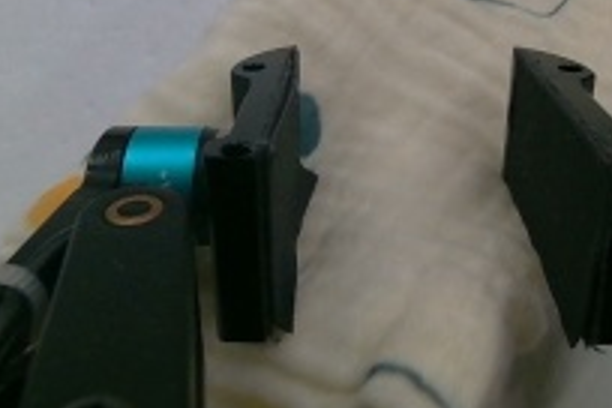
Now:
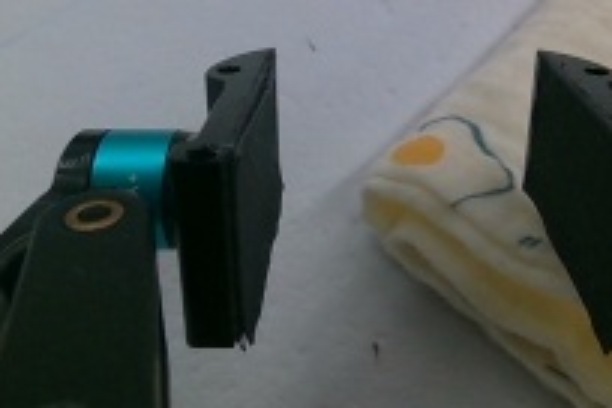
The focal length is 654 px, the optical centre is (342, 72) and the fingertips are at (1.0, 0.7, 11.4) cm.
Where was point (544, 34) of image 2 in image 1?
[246, 15]
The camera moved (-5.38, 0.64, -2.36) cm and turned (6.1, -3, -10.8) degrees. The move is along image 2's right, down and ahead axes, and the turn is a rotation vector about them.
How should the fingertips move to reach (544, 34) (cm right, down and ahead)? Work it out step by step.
Match in image 1: (246, 15)
Lens distortion: small
Corrected for the turn = (246, 15) rotated by (-6.1, 3, 10.8) degrees = (287, 71)
Shift in x = 287 − 544 = -257 px
Pixels from centre = 287 − 342 = -55 px
Depth = (focal length × move right − pixels from centre × move ahead) ÷ shift = (654 × (-5.38) − (-55) × (-2.36)) ÷ (-257) = (-3518.52 − 129.8) ÷ (-257) = -3648.32 ÷ (-257) = 14.2 cm
Right of the camera = (x − centre x) × depth ÷ focal length = (544 − 342) × 14.2 ÷ 654 = 4.4 cm
Down from the camera = (y − centre y) × depth ÷ focal length = (34 − 72) × 14.2 ÷ 654 = -0.8 cm
Offset = (right, down, depth) − fingertips = (4.4, -0.8, 14.2) − (1.0, 0.7, 11.4) = (3.4, -1.5, 2.8) cm
Between the fingers? no
